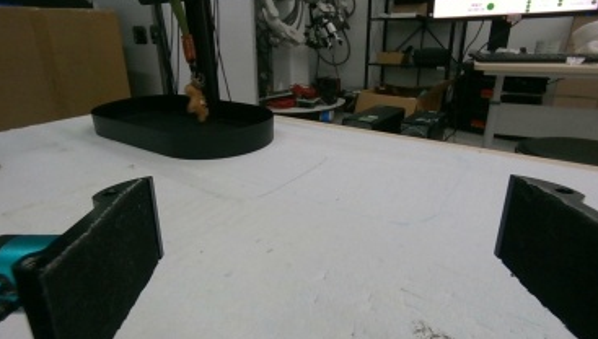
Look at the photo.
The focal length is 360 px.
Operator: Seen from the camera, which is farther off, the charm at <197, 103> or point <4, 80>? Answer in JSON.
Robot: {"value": "point <4, 80>"}
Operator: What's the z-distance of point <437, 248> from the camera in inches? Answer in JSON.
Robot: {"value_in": 9.0}
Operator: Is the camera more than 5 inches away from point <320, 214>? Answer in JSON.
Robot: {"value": true}
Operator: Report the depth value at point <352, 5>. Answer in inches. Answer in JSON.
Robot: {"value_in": 121.8}
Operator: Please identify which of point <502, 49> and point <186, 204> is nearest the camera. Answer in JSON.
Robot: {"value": "point <186, 204>"}
